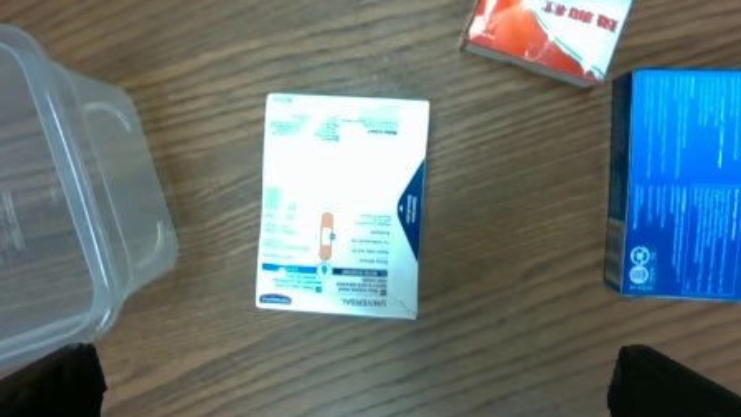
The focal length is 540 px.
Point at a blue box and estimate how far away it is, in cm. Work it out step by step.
Pixel: (710, 132)
Endpoints: (703, 298), (713, 71)
Size in the image = sqrt((713 - 703)^2 + (298 - 71)^2) = 227 px
Real size ≈ 11.0 cm
Depth = focal length * real size / size in the image = 540 * 11.0 / 227 = 26.2 cm
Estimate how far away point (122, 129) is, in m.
0.289
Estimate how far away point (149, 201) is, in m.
0.283
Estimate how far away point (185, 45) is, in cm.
30.6
